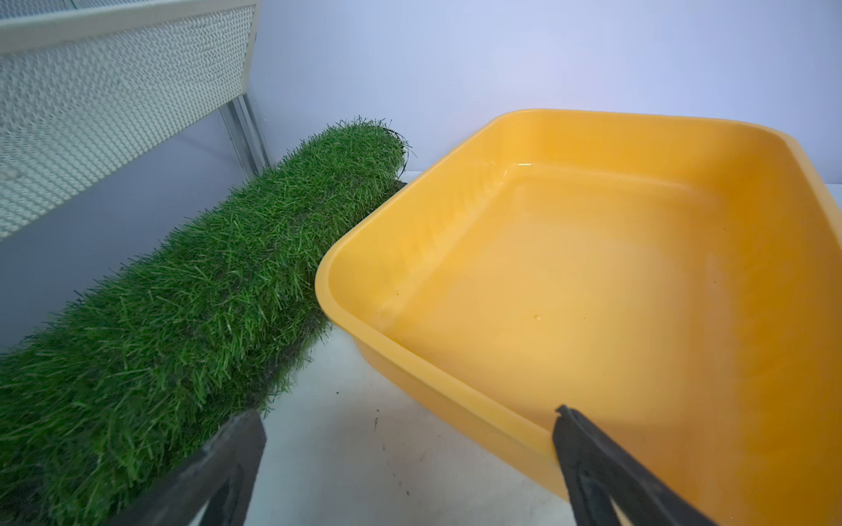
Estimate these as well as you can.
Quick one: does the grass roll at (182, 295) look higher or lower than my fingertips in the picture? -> The grass roll at (182, 295) is higher in the picture.
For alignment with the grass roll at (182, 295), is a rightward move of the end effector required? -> Nope
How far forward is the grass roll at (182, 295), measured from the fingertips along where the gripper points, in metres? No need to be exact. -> Still 0.07 m.
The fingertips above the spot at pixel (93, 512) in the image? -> Yep.
